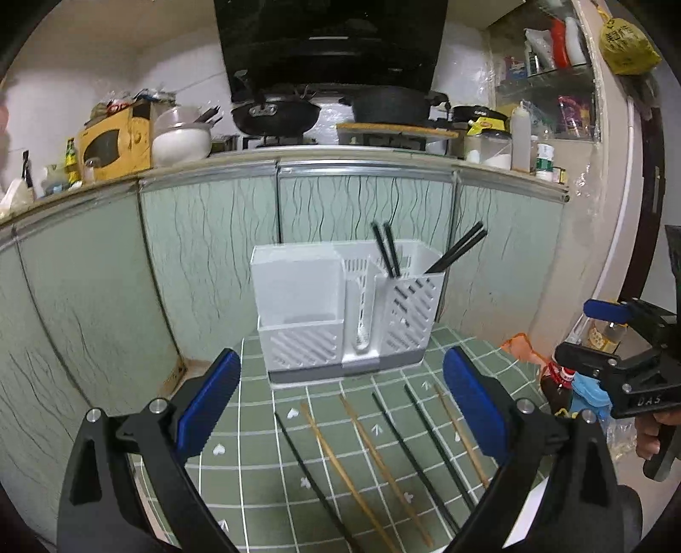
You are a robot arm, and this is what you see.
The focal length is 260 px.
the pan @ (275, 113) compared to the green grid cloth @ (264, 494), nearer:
green grid cloth
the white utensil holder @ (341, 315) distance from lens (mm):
315
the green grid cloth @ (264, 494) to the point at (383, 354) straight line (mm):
244
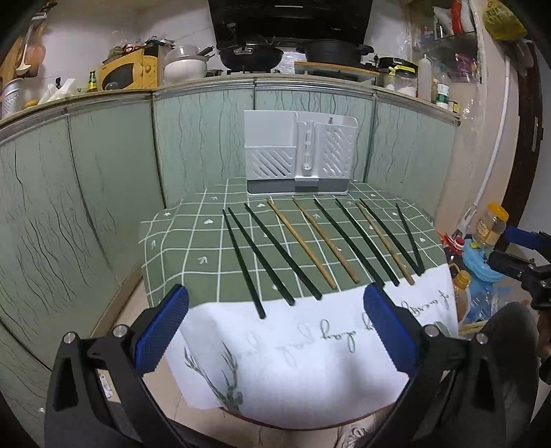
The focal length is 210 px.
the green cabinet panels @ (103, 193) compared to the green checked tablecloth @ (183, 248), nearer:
green checked tablecloth
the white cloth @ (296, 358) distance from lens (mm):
168
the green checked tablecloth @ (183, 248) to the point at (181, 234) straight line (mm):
39
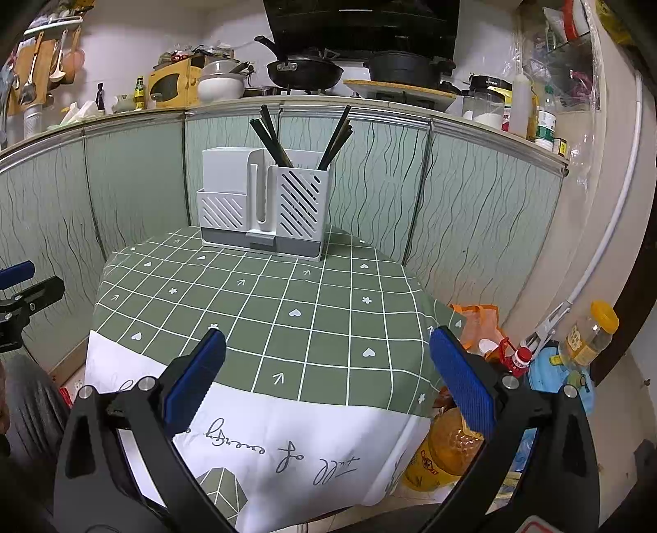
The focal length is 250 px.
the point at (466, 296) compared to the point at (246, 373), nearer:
point at (246, 373)
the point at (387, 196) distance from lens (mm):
691
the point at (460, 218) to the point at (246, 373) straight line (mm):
651
